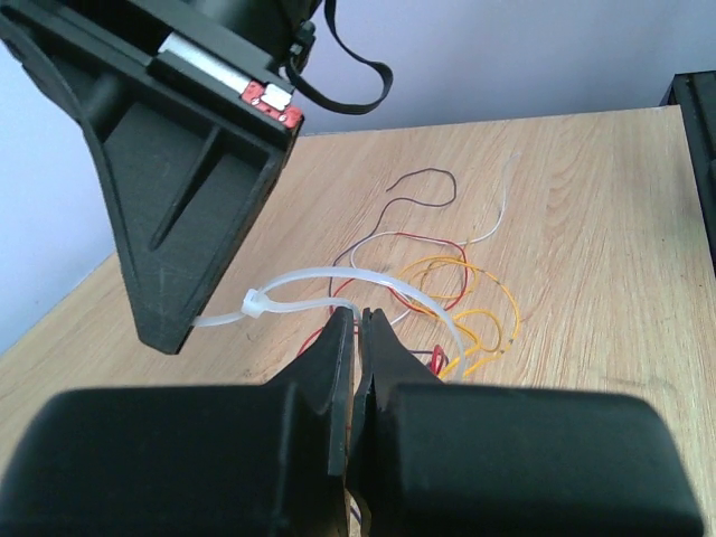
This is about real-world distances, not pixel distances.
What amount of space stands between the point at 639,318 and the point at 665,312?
0.72 inches

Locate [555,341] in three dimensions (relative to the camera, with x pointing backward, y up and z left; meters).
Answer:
(-0.330, -0.055, -0.149)

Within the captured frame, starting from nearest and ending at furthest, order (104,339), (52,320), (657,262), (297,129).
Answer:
(297,129), (657,262), (104,339), (52,320)

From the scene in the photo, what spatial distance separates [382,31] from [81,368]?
0.599 meters

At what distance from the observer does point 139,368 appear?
0.435 metres

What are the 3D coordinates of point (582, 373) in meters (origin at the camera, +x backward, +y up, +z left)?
(-0.306, -0.073, -0.158)

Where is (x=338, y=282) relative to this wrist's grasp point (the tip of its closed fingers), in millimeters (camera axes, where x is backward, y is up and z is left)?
(-299, 5, 14)

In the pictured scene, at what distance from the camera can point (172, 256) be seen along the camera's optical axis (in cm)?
15.3

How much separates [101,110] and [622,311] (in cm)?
35.5

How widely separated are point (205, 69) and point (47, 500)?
5.45 inches

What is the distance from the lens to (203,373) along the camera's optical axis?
16.02 inches

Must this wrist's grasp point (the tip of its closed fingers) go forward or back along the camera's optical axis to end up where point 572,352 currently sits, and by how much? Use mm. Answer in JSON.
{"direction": "forward", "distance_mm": 170}

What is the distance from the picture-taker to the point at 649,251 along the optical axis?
14.49 inches

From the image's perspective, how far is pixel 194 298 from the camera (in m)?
0.153

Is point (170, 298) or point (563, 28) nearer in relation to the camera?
point (170, 298)

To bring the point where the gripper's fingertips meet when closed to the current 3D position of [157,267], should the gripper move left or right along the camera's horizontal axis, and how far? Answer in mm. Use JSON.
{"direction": "left", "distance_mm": 64}

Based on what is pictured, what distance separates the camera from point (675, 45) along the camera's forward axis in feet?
1.763

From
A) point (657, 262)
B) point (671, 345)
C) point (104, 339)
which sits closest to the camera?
point (671, 345)

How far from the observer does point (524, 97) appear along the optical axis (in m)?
0.643

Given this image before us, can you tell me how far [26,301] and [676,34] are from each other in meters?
0.895

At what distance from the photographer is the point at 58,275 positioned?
0.612m

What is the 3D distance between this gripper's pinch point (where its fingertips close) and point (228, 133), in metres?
0.075

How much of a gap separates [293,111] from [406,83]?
0.609m

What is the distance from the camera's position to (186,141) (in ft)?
0.522

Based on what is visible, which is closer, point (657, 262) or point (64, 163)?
point (657, 262)

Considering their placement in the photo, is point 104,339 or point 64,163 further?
point 64,163

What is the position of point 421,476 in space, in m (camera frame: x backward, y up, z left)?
(-0.031, -0.014, -0.004)
